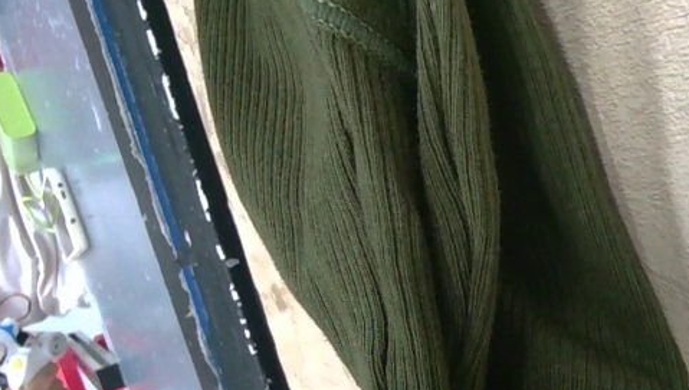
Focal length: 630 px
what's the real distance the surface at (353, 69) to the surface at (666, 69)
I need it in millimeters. 46 mm
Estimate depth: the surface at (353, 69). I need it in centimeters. 10.0 cm
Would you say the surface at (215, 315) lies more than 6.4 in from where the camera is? Yes
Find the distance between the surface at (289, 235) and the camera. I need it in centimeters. 13.3 cm
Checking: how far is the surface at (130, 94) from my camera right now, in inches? 13.4 in
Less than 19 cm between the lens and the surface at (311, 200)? Yes
